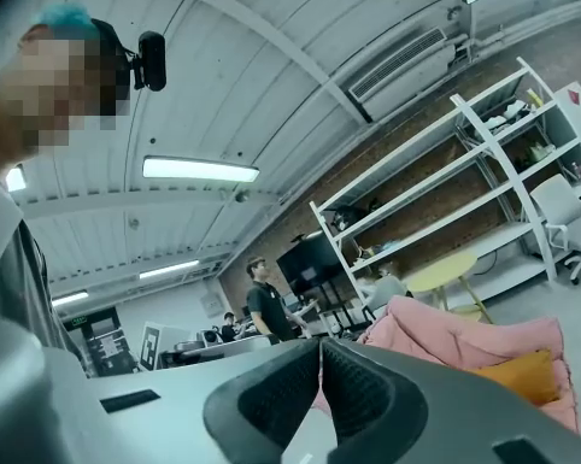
Compute the depth of the point at <229, 282> in camera coordinates. Measure in metres. Answer in a sentence.
The depth of the point at <229, 282> is 5.25 m.
Q: distance between the point at <229, 282> and the point at <430, 142> (metres)? Answer in a sentence.
A string stretched from the point at <229, 282> to the point at <430, 142> would measure 5.58 m.
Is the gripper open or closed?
Closed, or nearly so.
please estimate depth for the pink seat located at <455, 339>
Measure in metres. Answer in a sentence.
Seen from the camera, the pink seat located at <455, 339> lies at a depth of 0.46 m.
Determine the distance from the point at <382, 217> to the pink seat located at <455, 339>. Measure in metres. Answer in a sentence.
The point at <382, 217> and the pink seat located at <455, 339> are 1.98 m apart.
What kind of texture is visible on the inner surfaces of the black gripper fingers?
The inner surfaces of the black fingers have a fine, raised, grid-like texture.
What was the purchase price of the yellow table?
The price of the yellow table cannot be determined from the photo.
